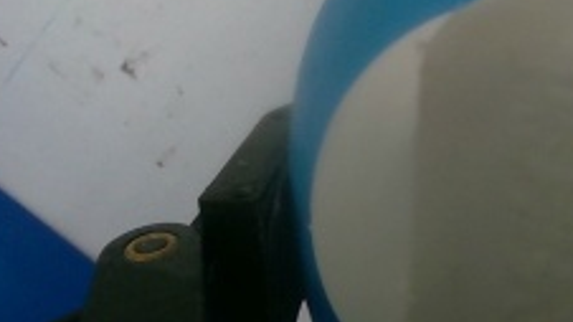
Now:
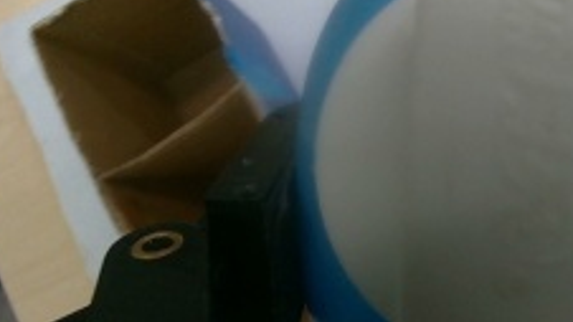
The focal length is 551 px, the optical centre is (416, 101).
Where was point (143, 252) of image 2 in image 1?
on the gripper
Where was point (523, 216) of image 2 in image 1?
moved
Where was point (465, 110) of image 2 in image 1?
moved
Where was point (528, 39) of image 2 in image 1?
moved
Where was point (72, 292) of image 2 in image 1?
out of view
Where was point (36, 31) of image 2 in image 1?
out of view
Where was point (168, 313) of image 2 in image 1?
on the gripper
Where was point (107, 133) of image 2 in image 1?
out of view
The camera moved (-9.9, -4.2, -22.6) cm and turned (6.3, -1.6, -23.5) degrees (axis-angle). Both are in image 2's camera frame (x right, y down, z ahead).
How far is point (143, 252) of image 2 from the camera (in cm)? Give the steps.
Match in image 1: it moves with the camera, so can't triangulate
Depth by eye ≈ 6.7 cm
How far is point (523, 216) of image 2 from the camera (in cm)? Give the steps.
Match in image 1: it moved, so can't triangulate
Depth by eye ≈ 5.8 cm
